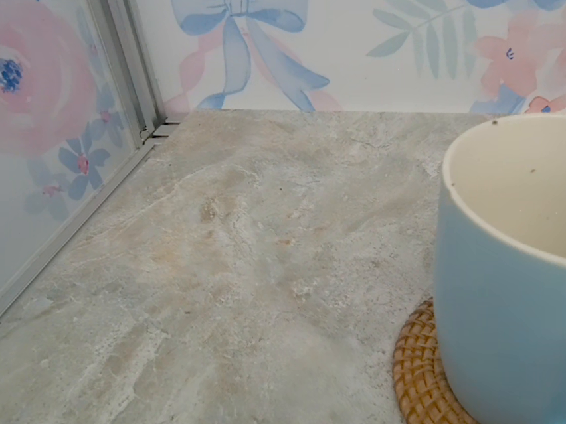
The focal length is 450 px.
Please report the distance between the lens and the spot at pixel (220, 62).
Roughly 49.6cm.
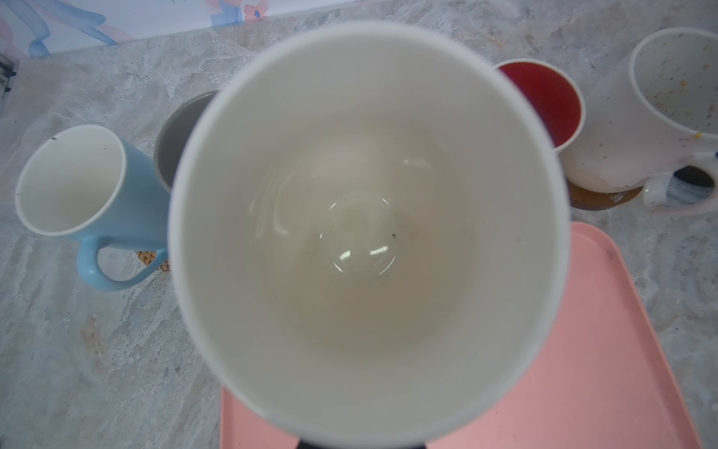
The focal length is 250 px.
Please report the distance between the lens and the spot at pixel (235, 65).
Roughly 35.2cm.
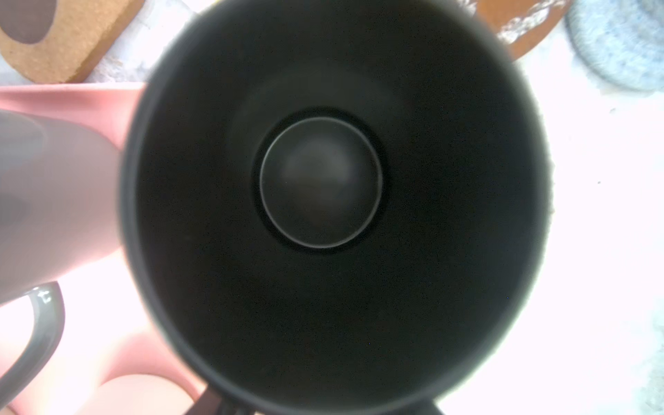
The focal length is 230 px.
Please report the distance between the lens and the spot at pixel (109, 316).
Roughly 15.4cm.
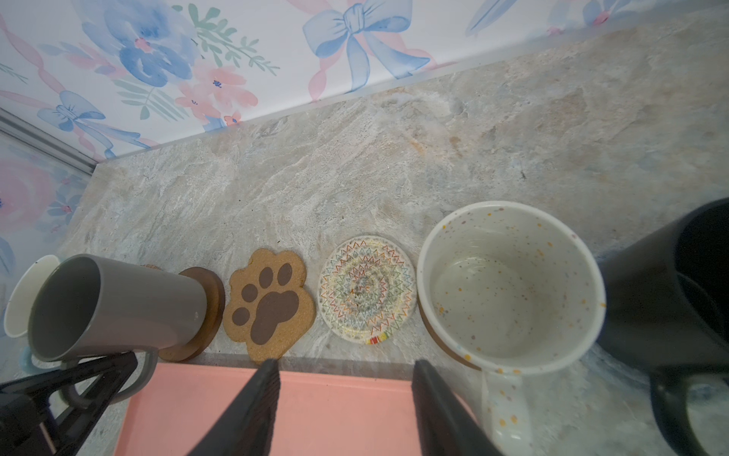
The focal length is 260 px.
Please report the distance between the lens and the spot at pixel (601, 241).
Roughly 22.0cm.
